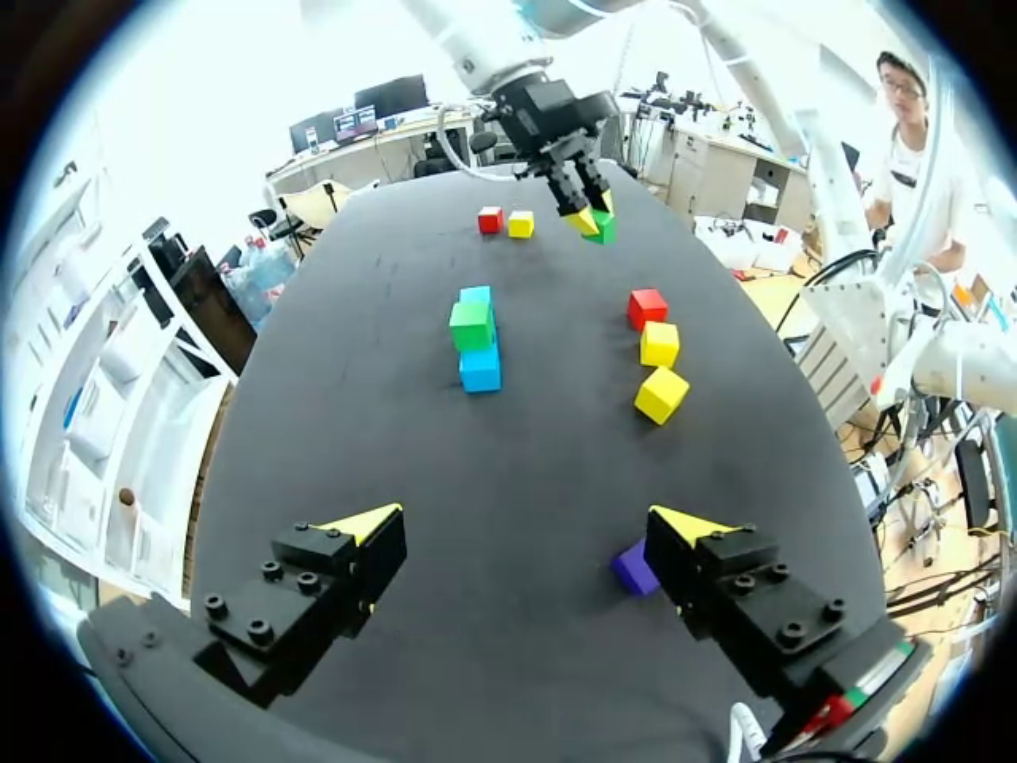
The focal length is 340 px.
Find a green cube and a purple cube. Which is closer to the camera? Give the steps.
Green cube: pixel (471, 321), depth ≈ 25.7 cm
Purple cube: pixel (630, 565), depth ≈ 17.3 cm
Comparison: 17.3 < 25.7
Answer: purple cube
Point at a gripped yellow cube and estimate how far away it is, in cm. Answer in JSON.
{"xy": [520, 221], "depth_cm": 42.9}
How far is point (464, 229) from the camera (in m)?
0.48
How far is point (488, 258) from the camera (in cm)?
42.2
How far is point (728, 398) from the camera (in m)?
0.27
